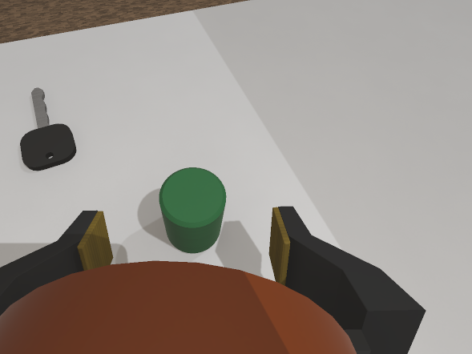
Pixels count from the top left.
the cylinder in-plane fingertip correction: right by 0.1 inches, then up by 0.5 inches
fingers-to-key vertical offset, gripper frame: up by 0.6 inches
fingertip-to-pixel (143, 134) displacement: left by 1.2 inches, then up by 0.6 inches, then forward by 2.7 inches
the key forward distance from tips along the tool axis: 2.3 inches
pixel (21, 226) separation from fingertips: 3.3 inches
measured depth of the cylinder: 4.4 inches
